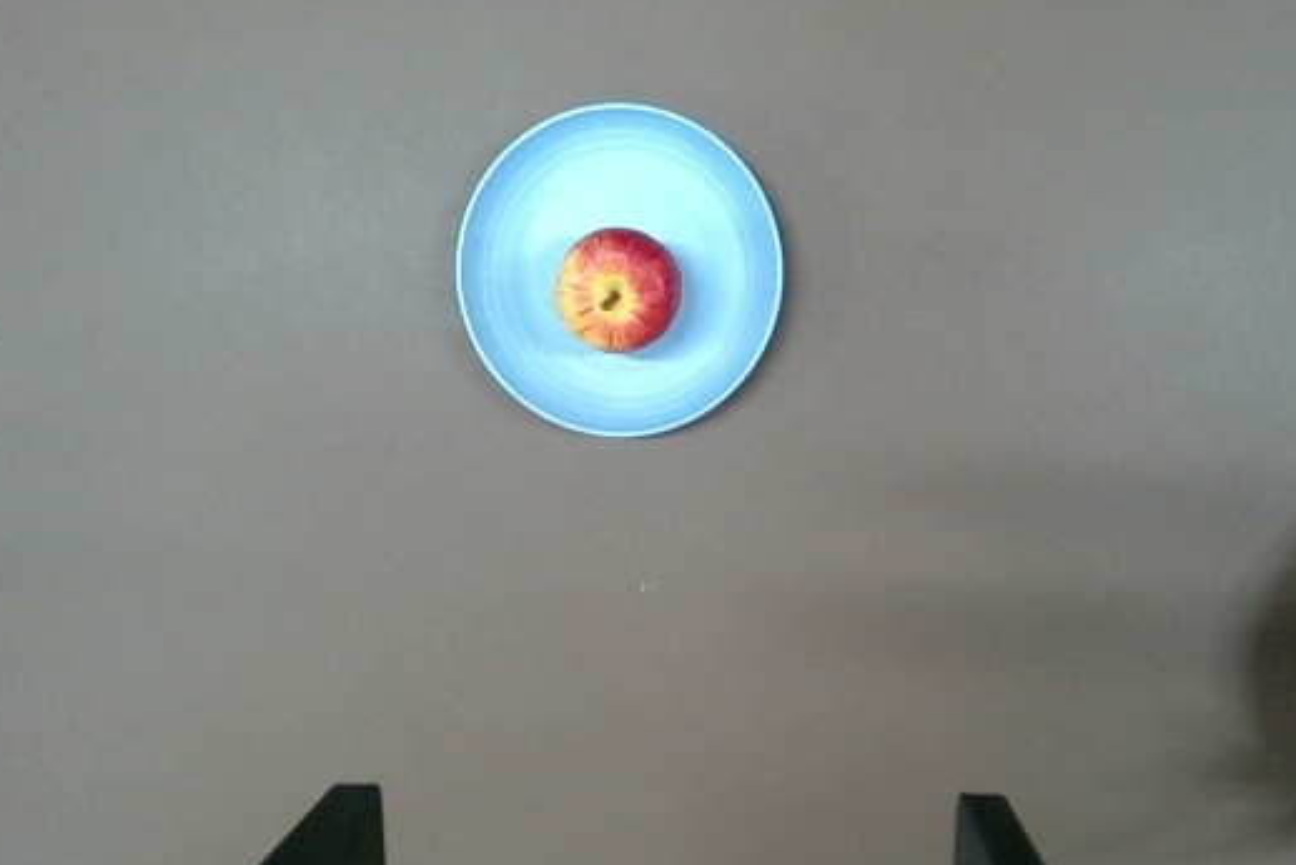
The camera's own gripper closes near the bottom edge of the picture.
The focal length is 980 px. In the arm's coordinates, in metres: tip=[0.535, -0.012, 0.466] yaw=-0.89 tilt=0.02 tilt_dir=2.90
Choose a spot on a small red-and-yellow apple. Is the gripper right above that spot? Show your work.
Small red-and-yellow apple: at (620, 277)
Spot straight below the gripper: (729, 505)
Offset right in the image ≈ -0.057 m
Offset up in the image ≈ 0.140 m
Image right, in the arm's axes = (cos(yaw), sin(yaw)) = (cos(-0.89), sin(-0.89)) = (0.629, -0.777)
Image up, in the arm's axes = (-sin(yaw), cos(yaw)) = (0.777, 0.629)
Move = offset right × image right + offset up × image up = -0.057 × (0.629, -0.777) + 0.140 × (0.777, 0.629) = (0.073, 0.132) m
Goal = tip + move = (0.535, -0.012) + (0.073, 0.132) = (0.608, 0.120) m
Length of the move = √(0.073² + 0.132²) = 0.151 m
Lined up (within 0.02 m)? 0.151 ≥ 0.02, so no
